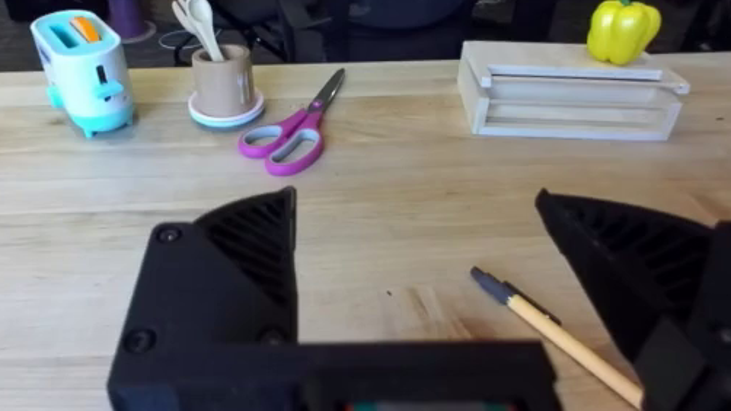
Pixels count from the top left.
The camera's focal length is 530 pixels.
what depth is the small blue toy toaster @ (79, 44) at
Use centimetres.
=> 49.2 centimetres
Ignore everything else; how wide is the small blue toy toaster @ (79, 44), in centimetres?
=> 7.0 centimetres
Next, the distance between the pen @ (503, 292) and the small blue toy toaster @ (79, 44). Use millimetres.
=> 415 millimetres
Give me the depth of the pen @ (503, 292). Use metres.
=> 0.345 metres
